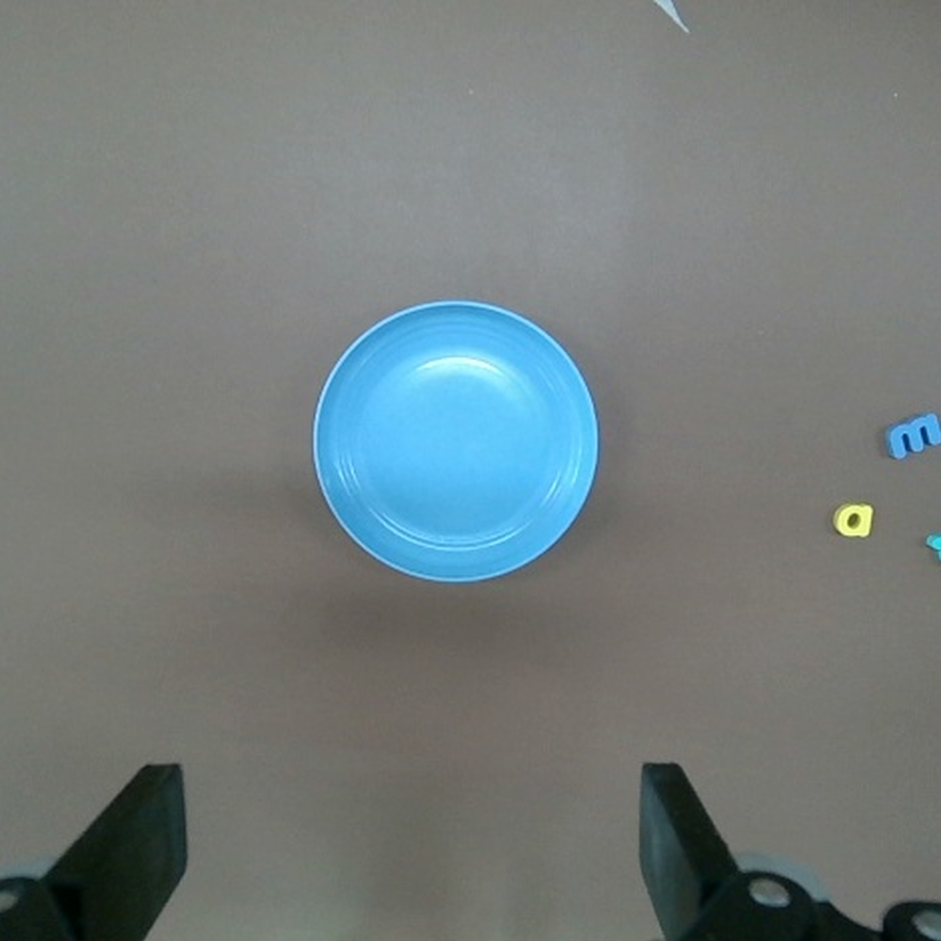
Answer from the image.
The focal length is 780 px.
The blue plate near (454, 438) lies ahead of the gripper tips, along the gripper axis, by 15.5 in.
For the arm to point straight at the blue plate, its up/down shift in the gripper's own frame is 2.5 in up.
